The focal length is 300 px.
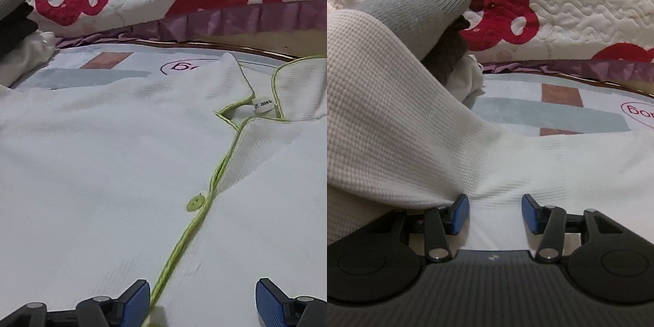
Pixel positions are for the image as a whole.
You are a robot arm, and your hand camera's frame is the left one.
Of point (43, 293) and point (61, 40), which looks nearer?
point (43, 293)

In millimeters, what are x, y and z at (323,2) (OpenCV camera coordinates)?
(206, -233, 335)

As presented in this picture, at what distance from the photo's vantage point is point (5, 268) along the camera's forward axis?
21.0 centimetres

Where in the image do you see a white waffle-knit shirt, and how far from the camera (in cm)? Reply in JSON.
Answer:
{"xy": [108, 189], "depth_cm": 24.7}

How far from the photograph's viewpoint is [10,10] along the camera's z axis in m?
0.44

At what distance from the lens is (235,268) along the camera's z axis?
0.596ft

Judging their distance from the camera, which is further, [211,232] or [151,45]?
[151,45]

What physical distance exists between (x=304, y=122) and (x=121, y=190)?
177 mm

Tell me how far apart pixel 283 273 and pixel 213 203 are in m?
0.07

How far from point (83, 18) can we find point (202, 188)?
1.621 ft

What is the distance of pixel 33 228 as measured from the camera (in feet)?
0.77

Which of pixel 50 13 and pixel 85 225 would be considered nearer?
pixel 85 225

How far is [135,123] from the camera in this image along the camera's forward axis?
30.6 centimetres

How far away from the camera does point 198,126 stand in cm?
28.5

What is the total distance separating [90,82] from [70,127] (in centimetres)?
13.3

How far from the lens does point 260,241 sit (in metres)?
0.19

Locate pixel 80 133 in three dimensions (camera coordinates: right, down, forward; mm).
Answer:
(-87, -34, 312)

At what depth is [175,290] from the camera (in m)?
0.17
